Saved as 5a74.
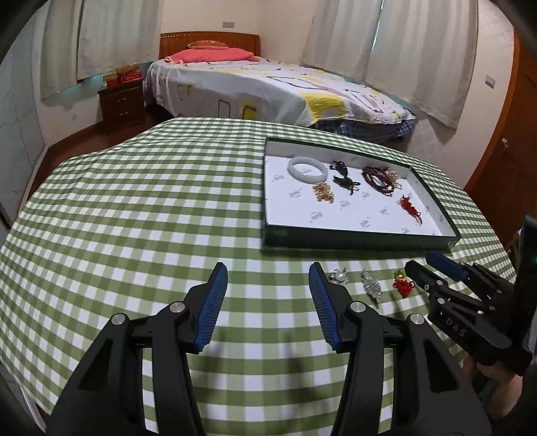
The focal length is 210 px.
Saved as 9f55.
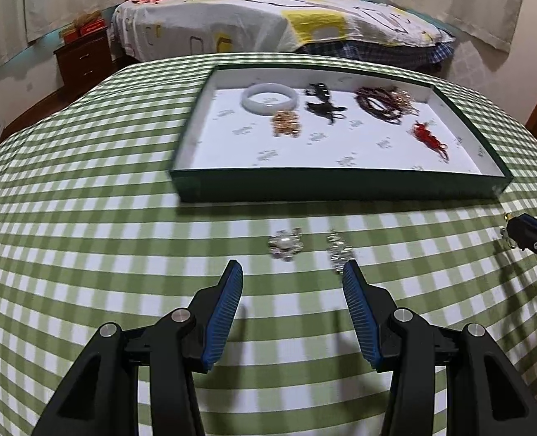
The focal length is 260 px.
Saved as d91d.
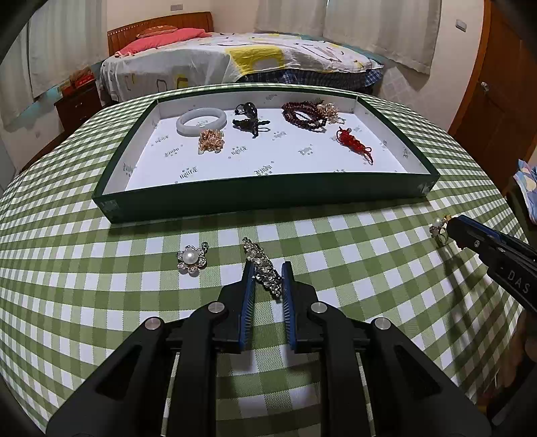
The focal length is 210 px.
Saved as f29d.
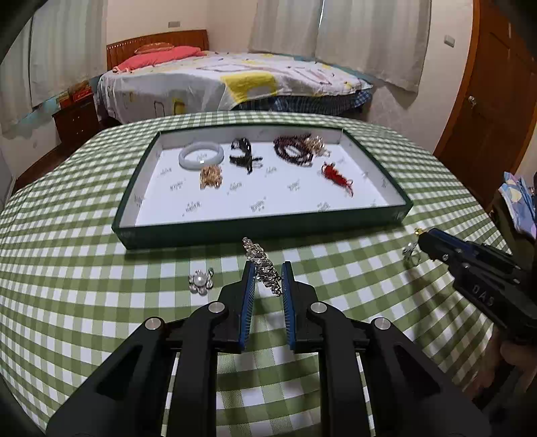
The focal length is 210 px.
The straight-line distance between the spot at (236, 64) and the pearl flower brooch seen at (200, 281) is 97 centimetres.
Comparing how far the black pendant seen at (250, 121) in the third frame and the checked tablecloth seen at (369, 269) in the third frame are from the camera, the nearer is the checked tablecloth.
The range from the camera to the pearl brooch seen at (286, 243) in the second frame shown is 17 centimetres.
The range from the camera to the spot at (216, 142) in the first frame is 39 centimetres.
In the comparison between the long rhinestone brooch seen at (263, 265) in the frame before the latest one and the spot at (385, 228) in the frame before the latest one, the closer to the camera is the long rhinestone brooch seen at (263, 265) in the frame before the latest one.
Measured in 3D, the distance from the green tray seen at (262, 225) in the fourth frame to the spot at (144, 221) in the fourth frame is 13 centimetres.
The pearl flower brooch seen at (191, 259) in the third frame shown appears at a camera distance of 13 centimetres.
